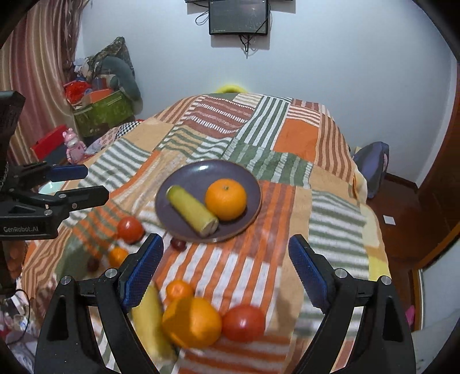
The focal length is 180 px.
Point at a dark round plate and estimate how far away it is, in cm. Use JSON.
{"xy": [195, 177], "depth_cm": 35.8}
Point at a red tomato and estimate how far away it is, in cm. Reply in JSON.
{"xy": [243, 324], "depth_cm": 14.2}
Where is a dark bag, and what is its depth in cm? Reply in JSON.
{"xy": [371, 158], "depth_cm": 97.0}
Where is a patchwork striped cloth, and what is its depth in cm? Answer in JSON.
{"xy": [291, 143], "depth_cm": 44.2}
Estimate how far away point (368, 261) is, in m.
0.212
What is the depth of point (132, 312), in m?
0.149
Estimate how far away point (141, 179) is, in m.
0.383
